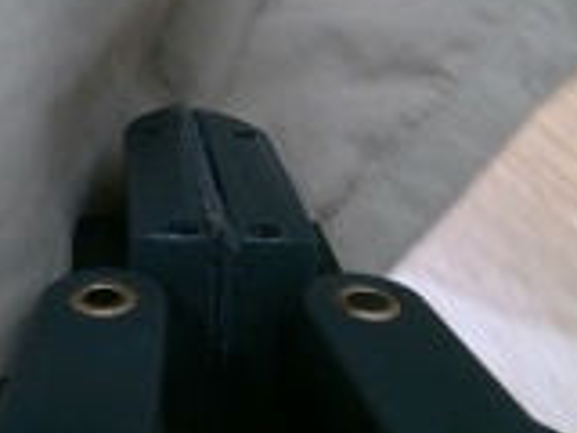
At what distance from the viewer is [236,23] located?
11.8cm

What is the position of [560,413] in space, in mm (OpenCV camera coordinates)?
(35, 26, 116)

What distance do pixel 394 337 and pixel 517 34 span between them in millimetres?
68

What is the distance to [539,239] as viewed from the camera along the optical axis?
0.125 m

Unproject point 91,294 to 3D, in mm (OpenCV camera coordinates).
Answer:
(-18, 7, 72)

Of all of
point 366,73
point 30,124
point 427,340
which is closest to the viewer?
point 427,340

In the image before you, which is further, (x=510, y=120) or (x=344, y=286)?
(x=510, y=120)

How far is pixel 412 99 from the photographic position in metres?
0.113

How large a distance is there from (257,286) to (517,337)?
53mm

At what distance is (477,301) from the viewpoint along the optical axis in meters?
0.119

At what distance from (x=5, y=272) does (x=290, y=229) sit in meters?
0.038

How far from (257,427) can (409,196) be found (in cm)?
3.8

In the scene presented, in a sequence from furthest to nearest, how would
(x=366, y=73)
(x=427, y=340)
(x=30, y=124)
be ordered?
(x=366, y=73) → (x=30, y=124) → (x=427, y=340)

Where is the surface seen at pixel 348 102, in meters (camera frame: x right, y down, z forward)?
(0.008, -0.016, 0.113)

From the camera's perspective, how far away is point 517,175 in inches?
5.06

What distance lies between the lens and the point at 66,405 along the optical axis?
58 millimetres

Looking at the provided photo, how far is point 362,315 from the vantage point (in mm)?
72

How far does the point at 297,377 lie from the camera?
0.076 meters

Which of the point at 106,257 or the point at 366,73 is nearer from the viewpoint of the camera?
the point at 106,257

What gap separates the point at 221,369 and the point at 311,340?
1.4 centimetres

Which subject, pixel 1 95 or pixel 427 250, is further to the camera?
pixel 427 250

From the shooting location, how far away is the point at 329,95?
0.114 metres

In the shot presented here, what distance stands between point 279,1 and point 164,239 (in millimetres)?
60
